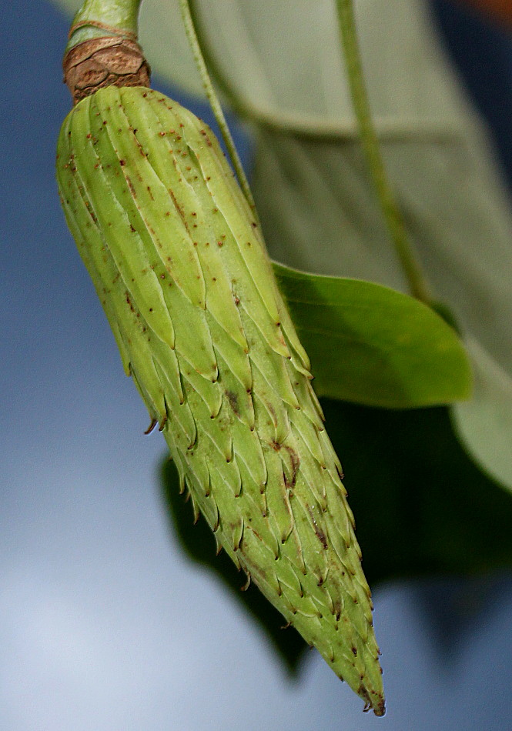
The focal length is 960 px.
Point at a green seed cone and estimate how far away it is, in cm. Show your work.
Position in the image: (219, 358)
Edge pixels: (98, 91), (380, 714)
Size in the image = √((380 - 98)² + (714 - 91)²) = 684 px
Actual size ≈ 8.3 cm
Depth = focal length × actual size / size in the image = 960 × 8.3 / 684 = 11.6 cm
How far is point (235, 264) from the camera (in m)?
0.117
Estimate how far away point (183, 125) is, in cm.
11.9
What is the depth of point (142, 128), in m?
0.117
